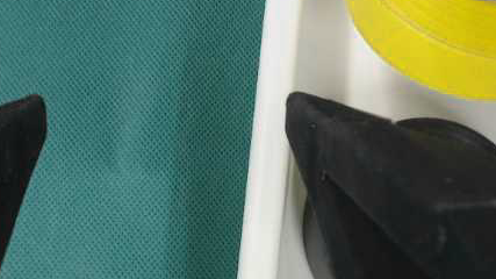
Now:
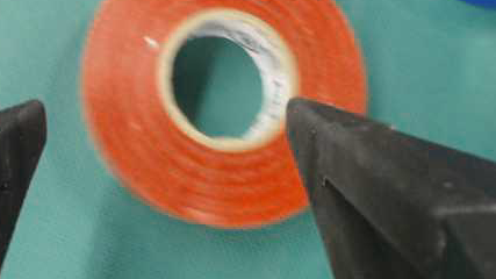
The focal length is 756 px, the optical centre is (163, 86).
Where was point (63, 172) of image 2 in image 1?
out of view
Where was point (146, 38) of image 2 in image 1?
out of view
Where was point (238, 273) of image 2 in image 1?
out of view
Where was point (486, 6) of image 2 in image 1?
out of view
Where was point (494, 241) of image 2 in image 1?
on the gripper
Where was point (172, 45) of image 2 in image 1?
out of view
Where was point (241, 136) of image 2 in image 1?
out of view
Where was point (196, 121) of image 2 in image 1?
out of view
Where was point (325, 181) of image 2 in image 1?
on the gripper
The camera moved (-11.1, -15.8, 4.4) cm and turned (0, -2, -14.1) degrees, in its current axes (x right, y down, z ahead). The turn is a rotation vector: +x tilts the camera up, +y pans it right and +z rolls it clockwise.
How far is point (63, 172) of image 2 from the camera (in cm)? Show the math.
Match in image 1: out of view, so can't triangulate
Depth ≈ 20.0 cm
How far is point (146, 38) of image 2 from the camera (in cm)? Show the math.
Match in image 1: out of view, so can't triangulate
Depth ≈ 18.9 cm
